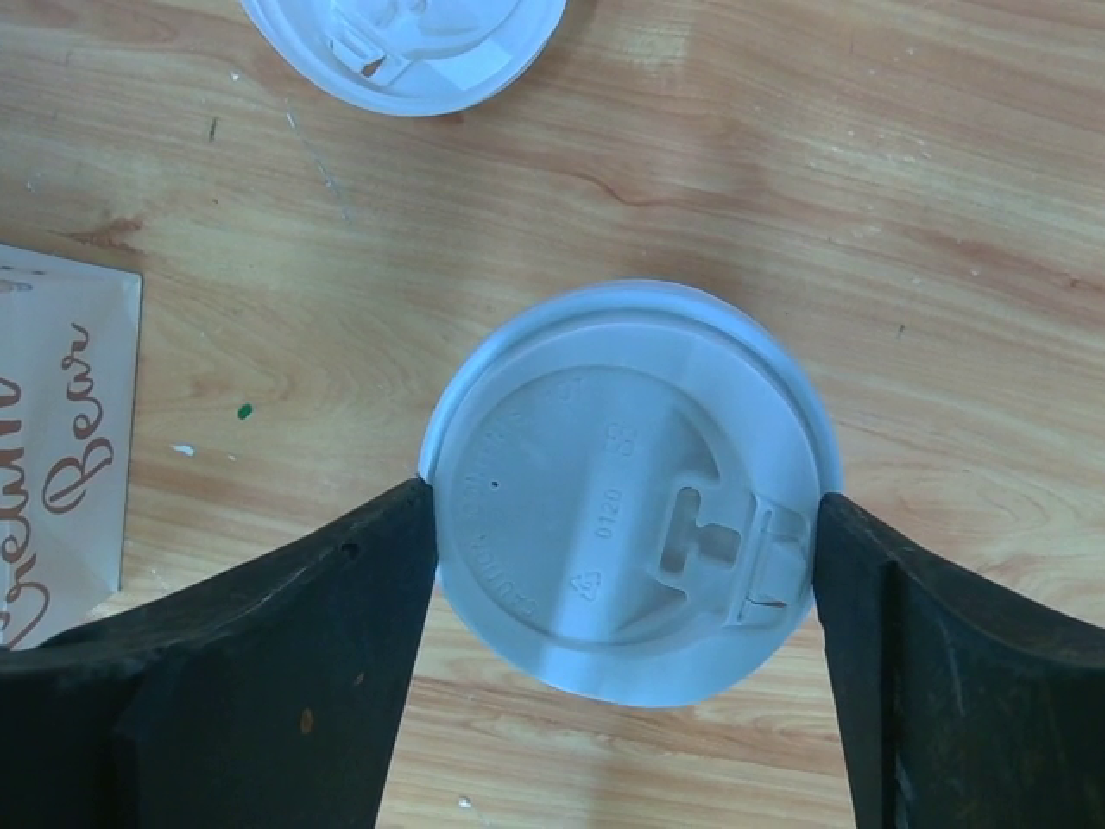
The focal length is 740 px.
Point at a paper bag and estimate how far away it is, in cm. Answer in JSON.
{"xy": [31, 311], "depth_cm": 18.9}
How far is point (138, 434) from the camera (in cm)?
24.4
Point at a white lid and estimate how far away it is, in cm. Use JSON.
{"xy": [631, 467], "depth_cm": 14.4}
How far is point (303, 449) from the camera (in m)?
0.247
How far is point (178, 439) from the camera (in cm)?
24.5
